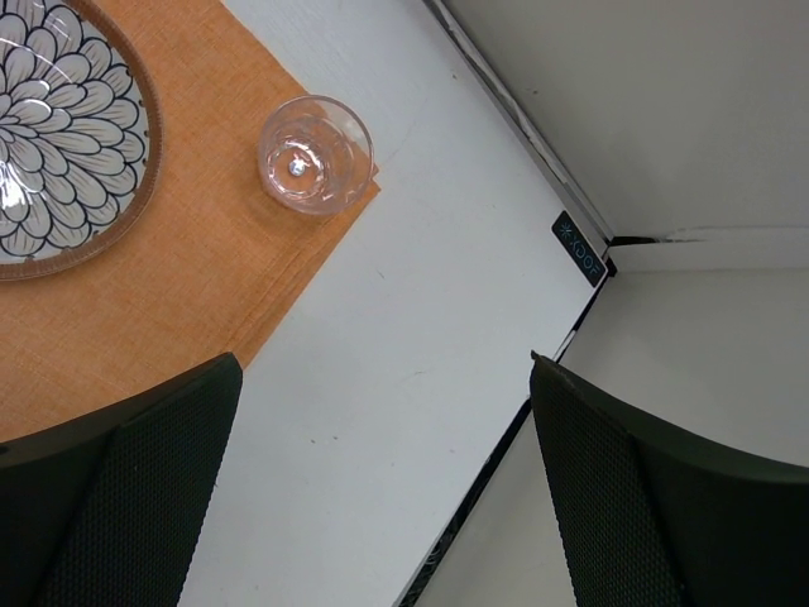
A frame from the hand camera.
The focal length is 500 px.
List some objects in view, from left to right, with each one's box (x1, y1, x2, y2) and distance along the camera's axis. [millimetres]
1. orange placemat: [0, 0, 378, 441]; 408 mm
2. white patterned plate: [0, 0, 162, 279]; 353 mm
3. clear glass cup: [258, 95, 374, 215]; 436 mm

